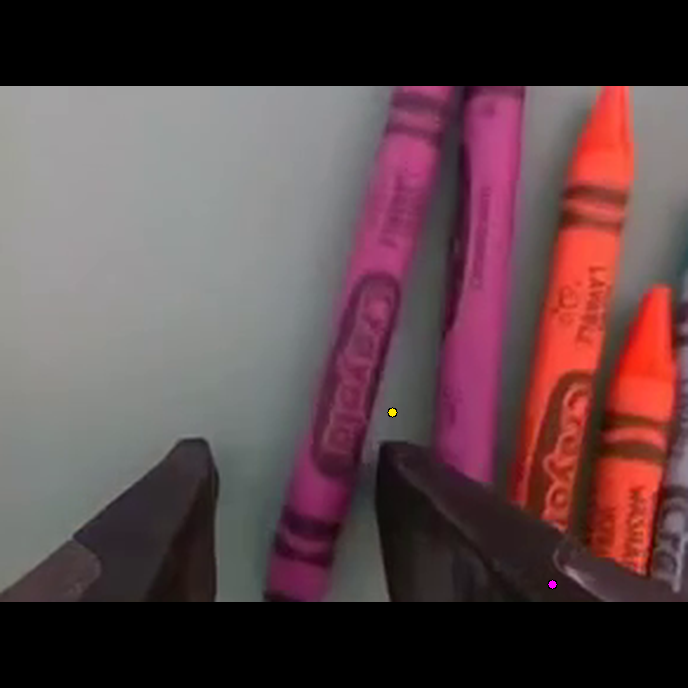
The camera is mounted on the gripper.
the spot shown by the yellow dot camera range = 12 cm
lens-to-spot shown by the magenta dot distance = 7 cm
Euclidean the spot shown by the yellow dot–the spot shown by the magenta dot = 6 cm
